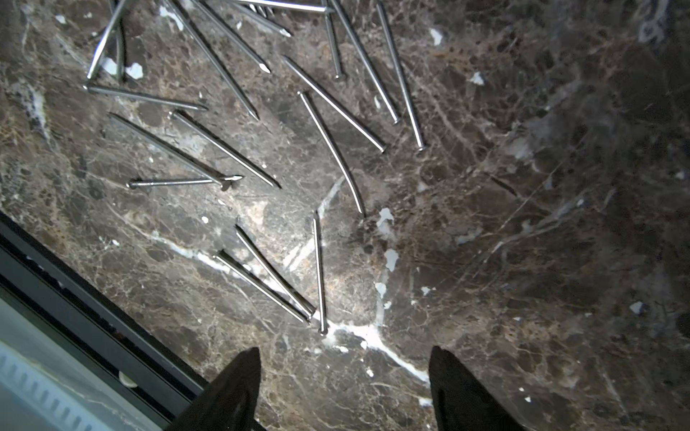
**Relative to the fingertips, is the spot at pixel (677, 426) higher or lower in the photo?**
lower

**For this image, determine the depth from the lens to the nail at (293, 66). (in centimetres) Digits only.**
12.9

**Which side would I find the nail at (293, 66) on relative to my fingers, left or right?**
left

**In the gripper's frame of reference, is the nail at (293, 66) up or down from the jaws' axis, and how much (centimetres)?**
9.9 up

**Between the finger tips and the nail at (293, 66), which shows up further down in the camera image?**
the finger tips

